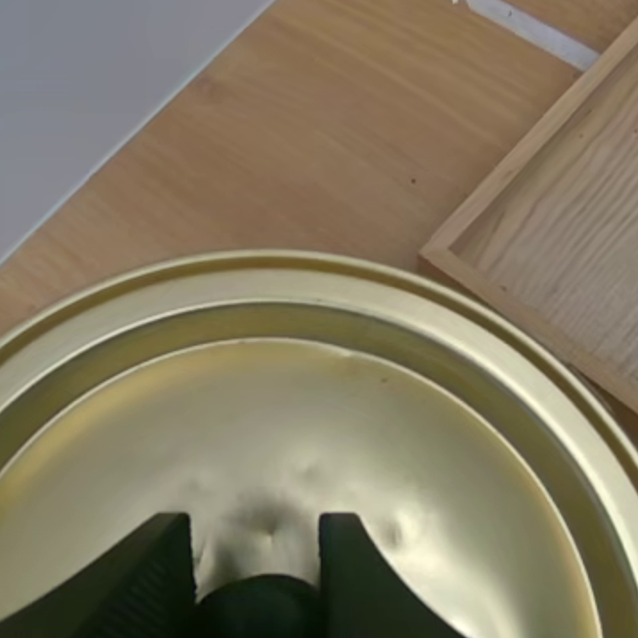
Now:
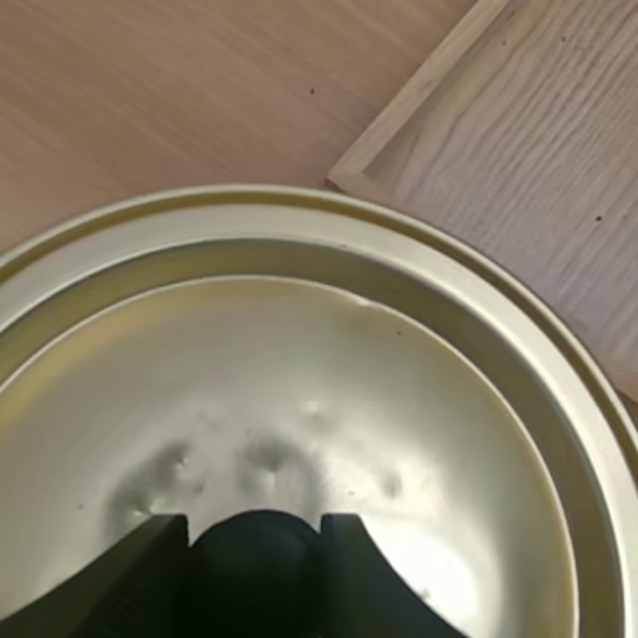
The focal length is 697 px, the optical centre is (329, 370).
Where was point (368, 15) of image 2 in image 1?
[463, 116]
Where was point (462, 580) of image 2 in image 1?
hidden
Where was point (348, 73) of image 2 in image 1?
[444, 166]
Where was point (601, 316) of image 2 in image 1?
out of view
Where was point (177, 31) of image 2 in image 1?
[305, 136]
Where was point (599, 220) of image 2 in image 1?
out of view
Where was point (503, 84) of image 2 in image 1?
[579, 172]
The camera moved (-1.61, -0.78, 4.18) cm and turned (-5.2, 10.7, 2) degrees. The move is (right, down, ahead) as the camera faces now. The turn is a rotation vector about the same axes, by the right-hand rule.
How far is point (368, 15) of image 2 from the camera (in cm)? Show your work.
Match in image 1: (463, 116)
Lens distortion: small
Corrected for the turn = (463, 116) rotated by (5.2, -10.7, -2) degrees = (324, 44)
Parallax in x = 324 - 368 = -44 px
Pixels from centre = 324 - 329 = -5 px
Depth = (focal length * move right - pixels from centre * move ahead) / parallax = (697 * (-1.61) - (-5) * 4.18) / (-44) = (-1122.17 - (-20.9)) / (-44) = -1101.27 / (-44) = 25.0 cm
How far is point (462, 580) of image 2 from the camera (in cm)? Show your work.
Match in image 1: hidden, so can't triangulate
Depth: about 14.1 cm
